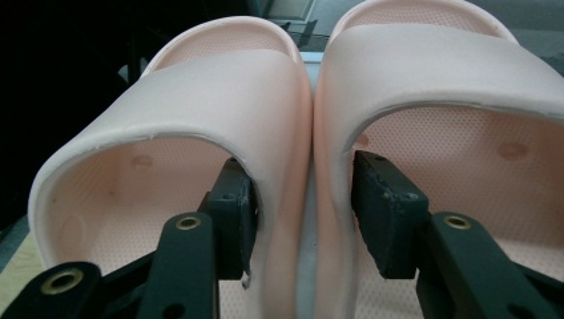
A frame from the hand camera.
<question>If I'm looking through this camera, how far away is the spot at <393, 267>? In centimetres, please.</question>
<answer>7.2 centimetres.</answer>
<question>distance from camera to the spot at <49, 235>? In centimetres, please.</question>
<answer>9.4 centimetres.</answer>
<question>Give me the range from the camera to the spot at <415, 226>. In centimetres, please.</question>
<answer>6.9 centimetres.</answer>
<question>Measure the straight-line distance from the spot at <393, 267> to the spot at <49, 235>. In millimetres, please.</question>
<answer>106 millimetres.</answer>
